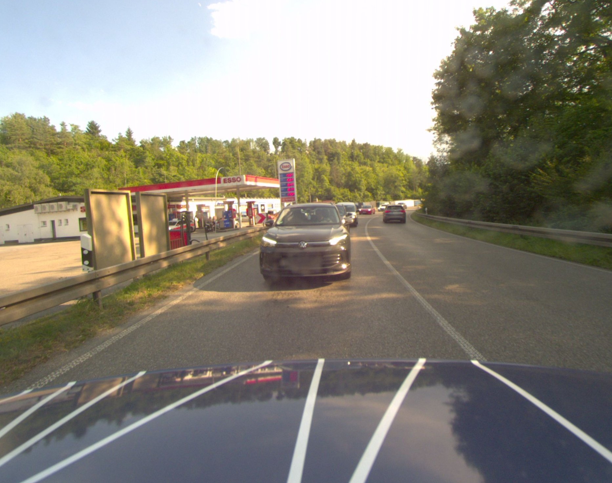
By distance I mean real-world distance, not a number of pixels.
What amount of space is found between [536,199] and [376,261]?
968 cm

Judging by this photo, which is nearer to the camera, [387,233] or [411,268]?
[411,268]

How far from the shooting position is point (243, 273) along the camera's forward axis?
791cm

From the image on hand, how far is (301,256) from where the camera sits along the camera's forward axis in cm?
536

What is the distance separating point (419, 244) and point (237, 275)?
7526 mm

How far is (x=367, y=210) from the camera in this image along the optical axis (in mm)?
43826

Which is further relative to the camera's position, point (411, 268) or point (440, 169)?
point (440, 169)

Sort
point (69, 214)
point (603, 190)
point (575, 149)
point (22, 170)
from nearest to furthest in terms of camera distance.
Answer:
1. point (603, 190)
2. point (575, 149)
3. point (69, 214)
4. point (22, 170)

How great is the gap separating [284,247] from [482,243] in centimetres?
1007

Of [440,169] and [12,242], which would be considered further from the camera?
[12,242]

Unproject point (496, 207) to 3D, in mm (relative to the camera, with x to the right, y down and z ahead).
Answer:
(9295, -1645, 13898)

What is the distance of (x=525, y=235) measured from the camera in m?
9.55

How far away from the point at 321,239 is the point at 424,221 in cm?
2244

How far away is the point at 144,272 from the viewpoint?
595 cm

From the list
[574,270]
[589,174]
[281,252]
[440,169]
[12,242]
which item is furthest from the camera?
[12,242]

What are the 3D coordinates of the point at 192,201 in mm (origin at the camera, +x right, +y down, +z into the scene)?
(-16615, -6112, 44769)

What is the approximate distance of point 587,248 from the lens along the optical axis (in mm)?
7032

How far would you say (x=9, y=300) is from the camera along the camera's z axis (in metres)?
8.98

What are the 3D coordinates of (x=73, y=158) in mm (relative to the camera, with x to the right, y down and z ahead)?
(-61824, -22488, 81520)

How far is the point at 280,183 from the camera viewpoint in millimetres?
30909

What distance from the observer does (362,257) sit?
30.5ft

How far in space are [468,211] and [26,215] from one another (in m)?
44.9

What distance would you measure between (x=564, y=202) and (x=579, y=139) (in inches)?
288
